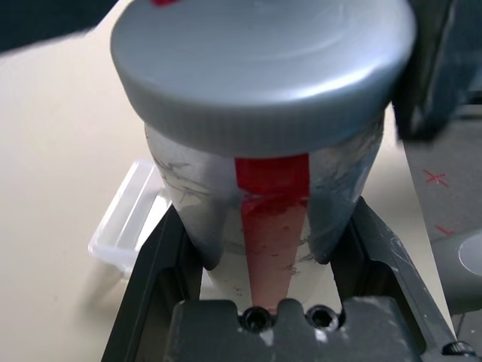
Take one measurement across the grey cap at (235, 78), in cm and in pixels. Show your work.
Physical size: about 4.6 cm
Endpoints: (120, 78), (396, 78)
Size in pixels = 396 - 120 = 276 px
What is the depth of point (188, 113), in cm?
4.6
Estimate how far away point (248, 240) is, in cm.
7.1
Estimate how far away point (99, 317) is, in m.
0.23
